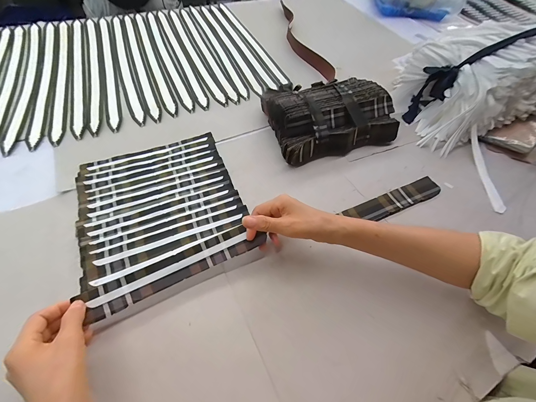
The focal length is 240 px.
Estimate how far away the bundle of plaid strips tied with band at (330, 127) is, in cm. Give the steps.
Opposite edges: (271, 128), (391, 98)
Real span ≈ 27.9 cm
Apparent span = √((391 − 271)² + (128 − 98)²) = 124 px
Depth = focal length × real span ÷ apparent span = 240 × 27.9 ÷ 124 = 54.0 cm
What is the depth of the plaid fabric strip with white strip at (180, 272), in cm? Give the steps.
Opposite edges: (86, 310), (264, 243)
Real span ≈ 26.7 cm
Apparent span = √((264 − 86)² + (310 − 243)²) = 190 px
Depth = focal length × real span ÷ apparent span = 240 × 26.7 ÷ 190 = 33.7 cm
